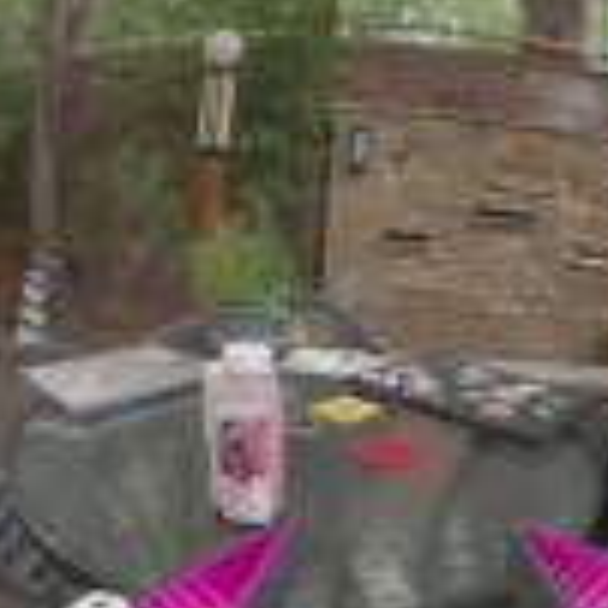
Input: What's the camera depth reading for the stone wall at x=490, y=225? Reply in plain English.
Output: 3694mm or so.
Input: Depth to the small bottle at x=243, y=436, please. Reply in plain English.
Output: Roughly 451mm from the viewpoint.
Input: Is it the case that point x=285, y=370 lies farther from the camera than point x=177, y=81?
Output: nope
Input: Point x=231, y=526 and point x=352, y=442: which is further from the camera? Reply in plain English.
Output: Point x=352, y=442, it's more distant.
